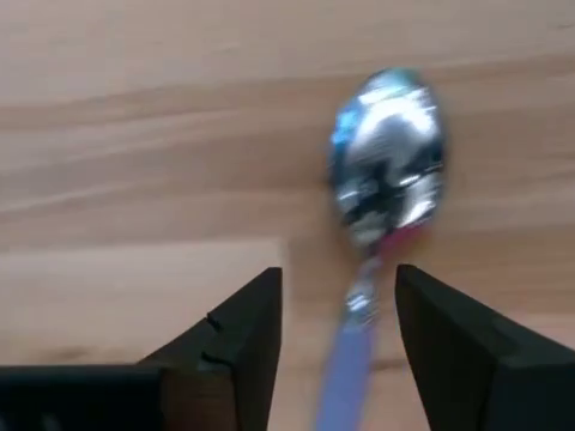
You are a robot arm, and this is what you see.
Operator: What's farther from the viewpoint: the surface at x=188, y=145 or the surface at x=18, y=335?
Robot: The surface at x=18, y=335.
Operator: What's farther from the viewpoint: the surface at x=117, y=320 or the surface at x=367, y=30?
Robot: The surface at x=117, y=320.
Operator: What's farther from the viewpoint: the surface at x=77, y=279 or the surface at x=274, y=283?
Robot: The surface at x=77, y=279.
Operator: In this picture, how far from the camera is the surface at x=213, y=181?
Robot: 13 centimetres.
Operator: Work out how far the surface at x=274, y=283 is from the surface at x=117, y=320.
Robot: 10 centimetres.
Operator: how far the surface at x=188, y=145 from the surface at x=77, y=279
Robot: 7 centimetres.
